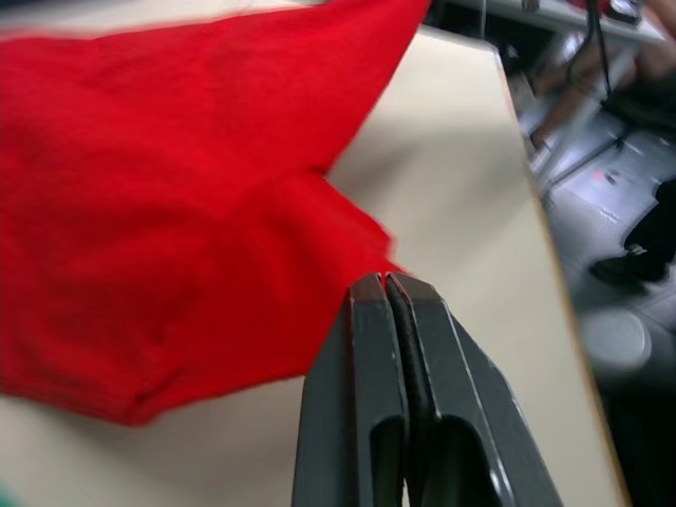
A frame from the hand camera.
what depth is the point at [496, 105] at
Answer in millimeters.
487

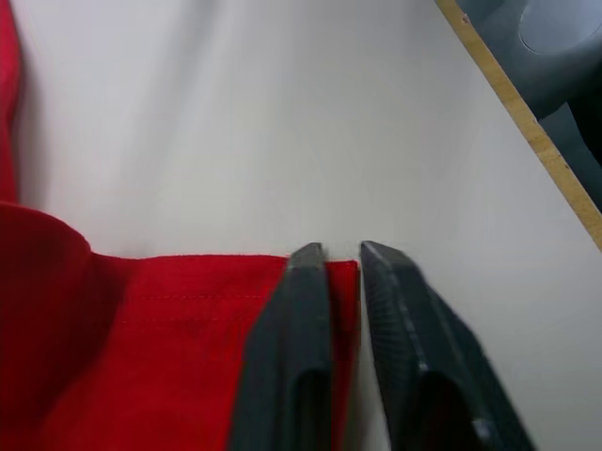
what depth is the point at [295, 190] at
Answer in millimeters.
115

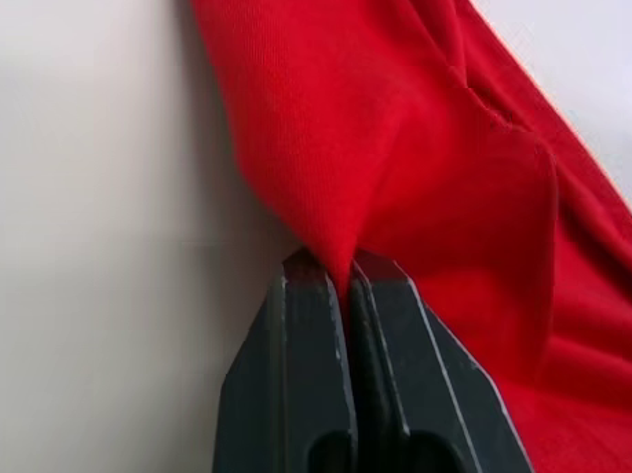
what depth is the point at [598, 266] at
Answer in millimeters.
161

